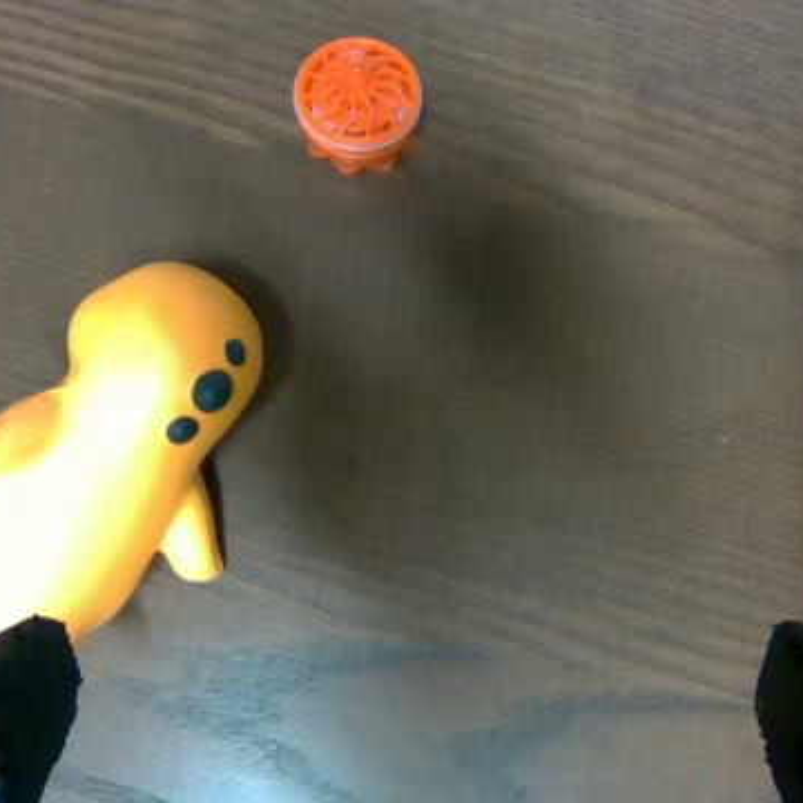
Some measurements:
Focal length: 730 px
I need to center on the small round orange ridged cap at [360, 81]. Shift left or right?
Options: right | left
left
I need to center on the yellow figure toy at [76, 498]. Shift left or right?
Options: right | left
left
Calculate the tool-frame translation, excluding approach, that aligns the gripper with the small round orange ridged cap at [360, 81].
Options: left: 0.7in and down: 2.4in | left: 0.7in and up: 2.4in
left: 0.7in and up: 2.4in
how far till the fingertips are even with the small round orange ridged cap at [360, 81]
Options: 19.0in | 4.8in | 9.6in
9.6in
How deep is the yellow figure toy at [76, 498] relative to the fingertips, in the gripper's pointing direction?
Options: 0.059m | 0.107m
0.107m
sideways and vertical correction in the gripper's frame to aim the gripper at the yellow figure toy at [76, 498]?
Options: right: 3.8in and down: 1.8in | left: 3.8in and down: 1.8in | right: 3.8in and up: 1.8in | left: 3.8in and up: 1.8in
left: 3.8in and down: 1.8in
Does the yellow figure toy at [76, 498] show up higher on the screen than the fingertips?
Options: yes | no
yes
